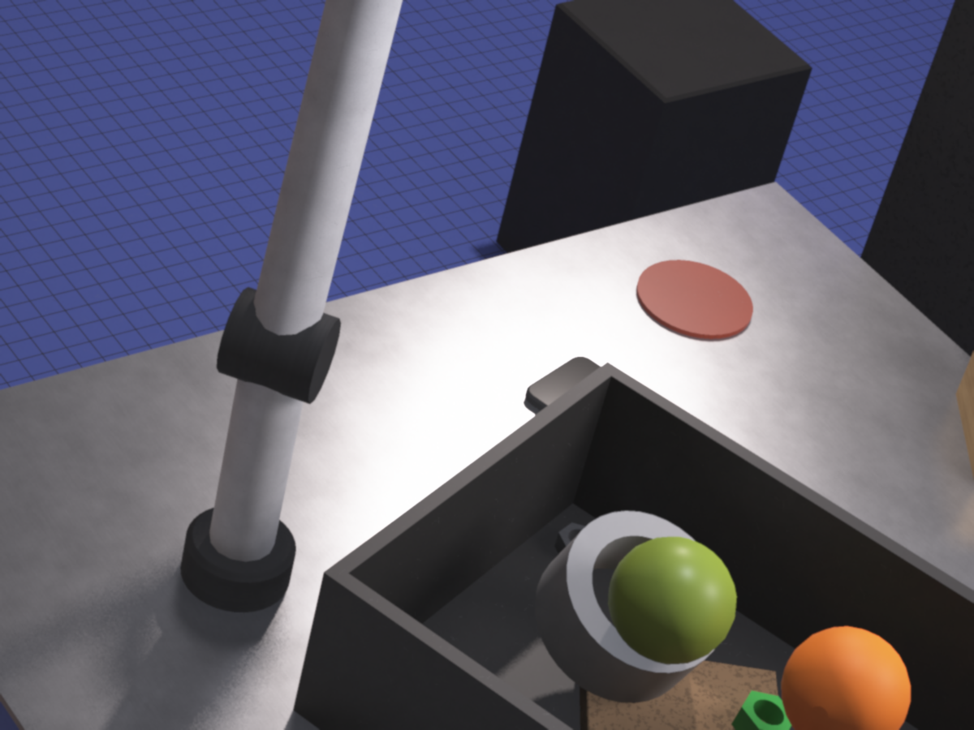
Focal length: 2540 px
A straight line from the coaster at x=694, y=299 to the nut at x=762, y=711 would be 0.46 meters long.
Out of the coaster at x=694, y=299 and the nut at x=762, y=711, closest to the camera is the nut.
The Euclidean distance from pixel x=224, y=229 to pixel x=688, y=567 measures 1.85 meters.
Of the two, pixel x=224, y=229 and pixel x=574, y=384, the farther is pixel x=224, y=229.
From where the picture was taken, pixel x=446, y=311 is about 1.90 meters away.
Of pixel x=688, y=567 and pixel x=59, y=332, the one nearer the lens is pixel x=688, y=567.
